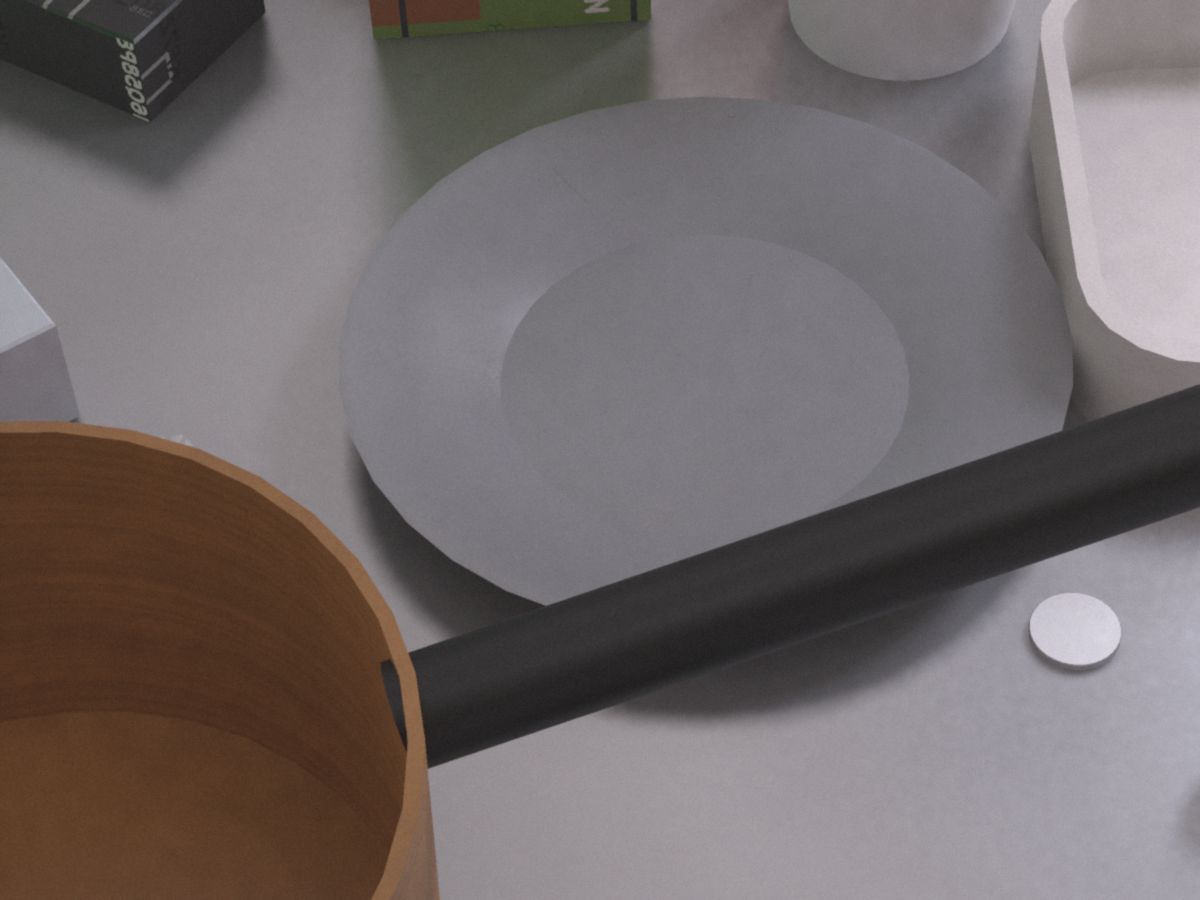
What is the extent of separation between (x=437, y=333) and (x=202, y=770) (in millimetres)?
133

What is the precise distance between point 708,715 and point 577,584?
4.1cm

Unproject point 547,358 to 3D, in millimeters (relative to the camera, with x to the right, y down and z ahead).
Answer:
(-13, -23, 672)

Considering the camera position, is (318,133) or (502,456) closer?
(502,456)

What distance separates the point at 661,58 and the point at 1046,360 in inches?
6.33

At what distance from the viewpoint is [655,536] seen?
0.63 m

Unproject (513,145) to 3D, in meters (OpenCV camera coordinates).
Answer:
(-0.022, -0.079, 0.704)

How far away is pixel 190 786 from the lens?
0.59 metres

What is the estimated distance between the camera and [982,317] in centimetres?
66.6

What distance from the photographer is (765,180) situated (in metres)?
0.70

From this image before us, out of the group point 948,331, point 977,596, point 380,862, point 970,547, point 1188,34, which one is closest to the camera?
point 970,547

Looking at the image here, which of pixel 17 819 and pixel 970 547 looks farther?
pixel 17 819

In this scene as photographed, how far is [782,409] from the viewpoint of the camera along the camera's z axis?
2.160ft

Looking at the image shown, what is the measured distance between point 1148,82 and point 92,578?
0.33 metres

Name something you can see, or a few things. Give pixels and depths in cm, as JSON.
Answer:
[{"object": "plate", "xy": [688, 337], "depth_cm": 67.5}]

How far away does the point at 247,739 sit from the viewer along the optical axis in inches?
23.60

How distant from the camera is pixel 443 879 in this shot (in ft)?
1.90

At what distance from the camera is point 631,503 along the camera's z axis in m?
0.64
